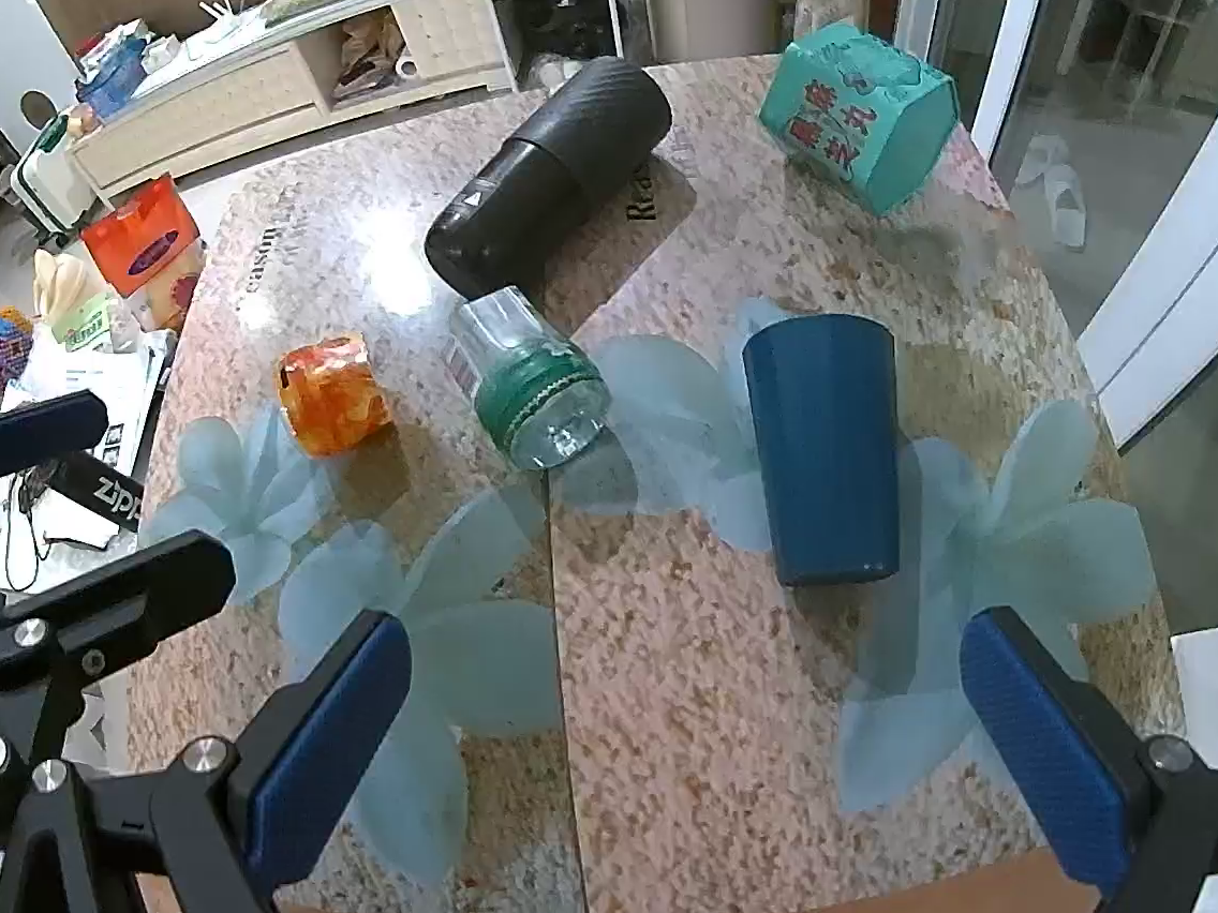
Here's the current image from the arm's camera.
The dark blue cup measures 6 centimetres across.
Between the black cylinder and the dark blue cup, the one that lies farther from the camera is the black cylinder.
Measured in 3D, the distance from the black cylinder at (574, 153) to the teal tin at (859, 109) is 16 centimetres.
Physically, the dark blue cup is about 11 centimetres in length.
